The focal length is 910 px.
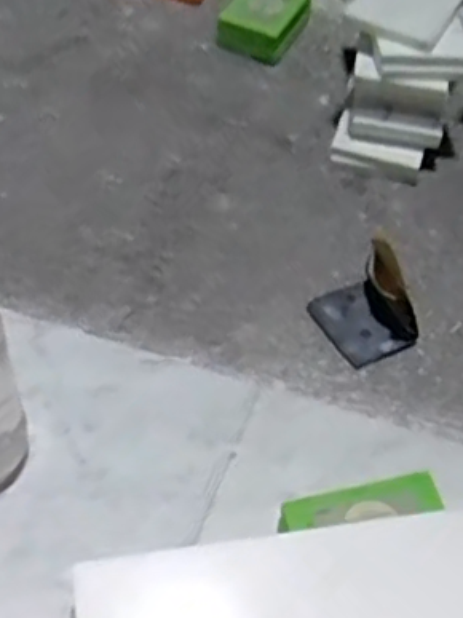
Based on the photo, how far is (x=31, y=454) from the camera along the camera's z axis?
559 millimetres

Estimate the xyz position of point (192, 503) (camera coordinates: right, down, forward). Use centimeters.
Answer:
(-2.3, 11.4, 52.9)

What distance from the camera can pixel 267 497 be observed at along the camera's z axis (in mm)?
544

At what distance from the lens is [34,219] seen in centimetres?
72.0

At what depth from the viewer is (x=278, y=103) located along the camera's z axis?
84.6 centimetres

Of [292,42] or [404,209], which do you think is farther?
[292,42]

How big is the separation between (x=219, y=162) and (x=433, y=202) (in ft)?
0.601

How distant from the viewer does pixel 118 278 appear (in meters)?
0.682

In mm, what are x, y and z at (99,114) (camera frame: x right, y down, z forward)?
(-111, -166, 819)

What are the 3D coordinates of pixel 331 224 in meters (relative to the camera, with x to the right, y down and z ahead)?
(0.081, -0.068, 0.739)

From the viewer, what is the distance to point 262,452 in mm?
568

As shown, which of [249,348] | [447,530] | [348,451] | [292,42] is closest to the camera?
[447,530]

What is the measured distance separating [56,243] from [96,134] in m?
0.135

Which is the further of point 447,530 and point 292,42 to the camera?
point 292,42

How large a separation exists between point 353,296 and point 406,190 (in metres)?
0.136

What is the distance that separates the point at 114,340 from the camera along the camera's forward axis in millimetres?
634

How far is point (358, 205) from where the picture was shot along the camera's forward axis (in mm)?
757

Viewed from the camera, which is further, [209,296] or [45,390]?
[209,296]

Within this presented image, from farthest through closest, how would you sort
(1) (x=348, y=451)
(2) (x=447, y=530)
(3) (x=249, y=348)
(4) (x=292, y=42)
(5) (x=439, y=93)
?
(4) (x=292, y=42), (5) (x=439, y=93), (3) (x=249, y=348), (1) (x=348, y=451), (2) (x=447, y=530)

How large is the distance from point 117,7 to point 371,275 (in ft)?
1.437

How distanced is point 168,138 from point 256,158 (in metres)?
0.077

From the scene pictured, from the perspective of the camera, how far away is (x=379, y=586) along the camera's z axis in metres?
0.469

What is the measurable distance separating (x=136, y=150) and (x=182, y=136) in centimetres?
4.5
